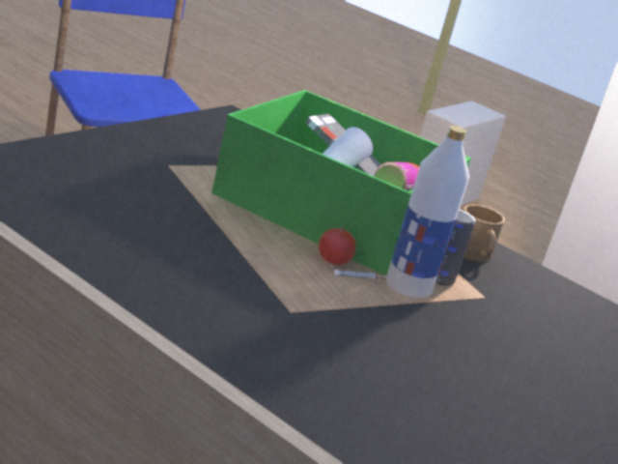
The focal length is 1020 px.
| viewer distance to the cup @ x=351, y=147 (metres) | 1.95 |
| the bottle @ x=430, y=217 depth (metres) | 1.77 |
| the pencil @ x=356, y=275 z distance from camera (metres) | 1.85 |
| camera range gap the point at x=389, y=118 over the point at x=335, y=227 (metres) | 3.31 |
| distance between the bottle @ x=430, y=217 and the cup @ x=351, y=147 (metres) | 0.25 |
| viewer distance to the point at x=82, y=252 (metres) | 1.71 |
